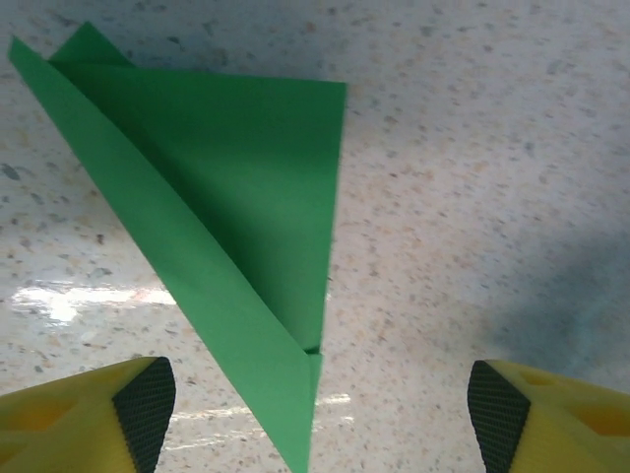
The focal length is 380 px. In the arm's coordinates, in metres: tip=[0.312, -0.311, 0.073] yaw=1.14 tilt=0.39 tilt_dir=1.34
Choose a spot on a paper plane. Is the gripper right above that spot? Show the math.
Paper plane: pixel (236, 197)
Going straight down, the gripper lands at: (263, 272)
Gap right in the image ≈ -0.007 m
Gap up in the image ≈ 0.030 m
Image right, in the arm's axes = (cos(yaw), sin(yaw)) = (cos(1.14), sin(1.14)) = (0.418, 0.909)
Image up, in the arm's axes = (-sin(yaw), cos(yaw)) = (-0.909, 0.418)
Move = gap right × image right + gap up × image up = -0.007 × (0.418, 0.909) + 0.030 × (-0.909, 0.418) = (-0.030, 0.006) m
New position = tip + move = (0.312, -0.311) + (-0.030, 0.006) = (0.282, -0.305) m
Length of the move = √((-0.030)² + 0.006²) = 0.031 m
Lined up (within 0.02 m)? 0.031 ≥ 0.02, so no
